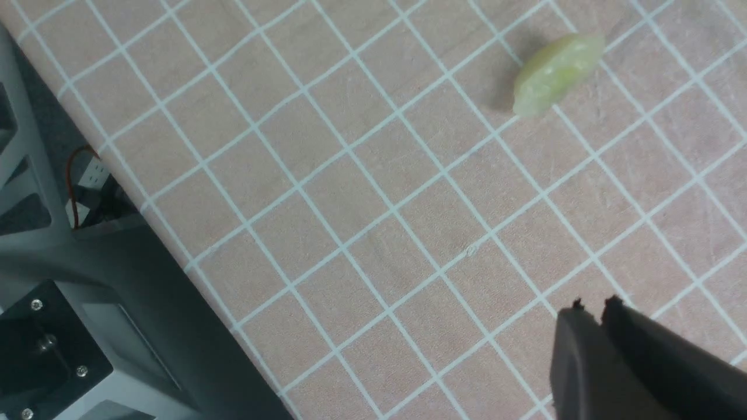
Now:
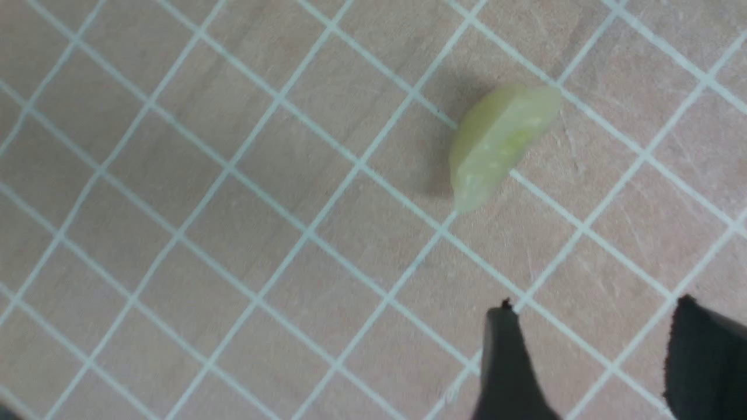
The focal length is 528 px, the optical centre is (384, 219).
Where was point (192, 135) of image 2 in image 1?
[334, 25]
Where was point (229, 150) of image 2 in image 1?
[356, 42]
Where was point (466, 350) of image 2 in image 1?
[491, 222]
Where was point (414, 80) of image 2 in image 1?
[501, 27]
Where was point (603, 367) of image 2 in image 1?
[587, 255]
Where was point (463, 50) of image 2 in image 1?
[539, 18]
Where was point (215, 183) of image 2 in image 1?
[341, 61]
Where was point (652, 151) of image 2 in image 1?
[651, 115]
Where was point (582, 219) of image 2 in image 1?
[595, 149]
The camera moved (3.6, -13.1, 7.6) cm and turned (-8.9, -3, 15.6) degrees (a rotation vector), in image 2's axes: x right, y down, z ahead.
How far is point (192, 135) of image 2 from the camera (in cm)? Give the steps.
Match in image 1: (334, 25)
Lens distortion: small
Corrected for the turn = (334, 25) rotated by (8.9, 3, -15.6) degrees = (294, -53)
Disparity in y = -53 - 135 = -188 px
Pixels from centre = -53 - 219 = -272 px
Depth = (focal length × move down - pixels from centre × move ahead) / disparity = (528 × (-13.1) - (-272) × 7.6) / (-188) = (-6916.8 - (-2067.2)) / (-188) = -4849.6 / (-188) = 25.8 cm
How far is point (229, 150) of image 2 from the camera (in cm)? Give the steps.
Match in image 1: (356, 42)
Lens distortion: small
Corrected for the turn = (356, 42) rotated by (8.9, 3, -15.6) degrees = (321, -42)
Disparity in y = -42 - 150 = -192 px
Pixels from centre = -42 - 219 = -261 px
Depth = (focal length × move down - pixels from centre × move ahead) / disparity = (528 × (-13.1) - (-261) × 7.6) / (-192) = (-6916.8 - (-1983.6)) / (-192) = -4933.2 / (-192) = 25.7 cm
